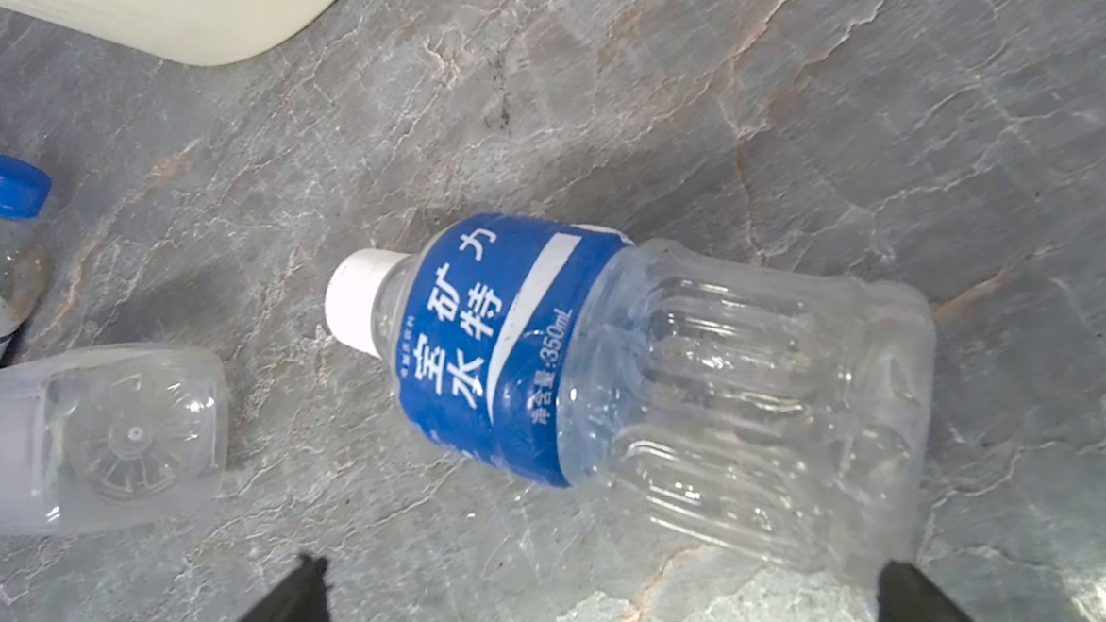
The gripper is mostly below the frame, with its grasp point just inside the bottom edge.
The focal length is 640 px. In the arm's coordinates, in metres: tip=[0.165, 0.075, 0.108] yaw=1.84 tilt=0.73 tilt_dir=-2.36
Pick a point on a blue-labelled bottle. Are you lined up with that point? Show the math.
Blue-labelled bottle: pixel (728, 390)
Spot straight below the gripper: (732, 474)
Gap right in the image: about -0.001 m
Gap up in the image: about 0.023 m
Image right, in the arm's axes = (cos(yaw), sin(yaw)) = (cos(1.84), sin(1.84)) = (-0.266, 0.964)
Image up, in the arm's axes = (-sin(yaw), cos(yaw)) = (-0.964, -0.266)
Move = gap right * image right + gap up * image up = -0.001 * (-0.266, 0.964) + 0.023 * (-0.964, -0.266) = (-0.022, -0.007) m
Target = tip + move = (0.165, 0.075) + (-0.022, -0.007) = (0.143, 0.068) m
Distance to move = sqrt((-0.022)^2 + (-0.007)^2) = 0.023 m
Lined up (within 0.02 m)? 0.023 >= 0.02, so no
